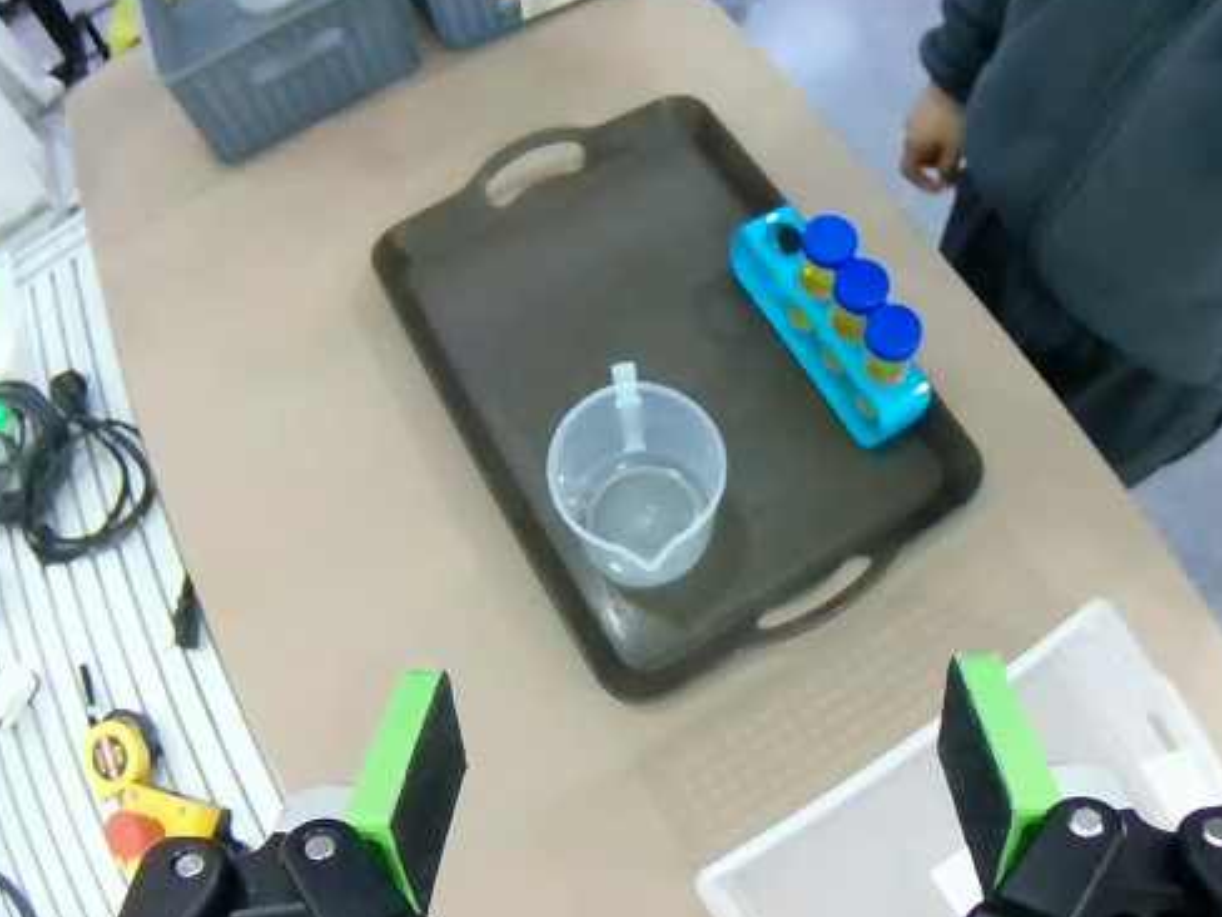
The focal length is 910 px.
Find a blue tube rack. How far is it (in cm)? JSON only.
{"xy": [872, 409], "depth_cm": 57.6}
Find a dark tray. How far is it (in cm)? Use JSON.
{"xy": [582, 276], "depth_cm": 65.7}
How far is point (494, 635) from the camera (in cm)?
56.3
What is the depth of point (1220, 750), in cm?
52.8
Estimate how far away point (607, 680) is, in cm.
52.4
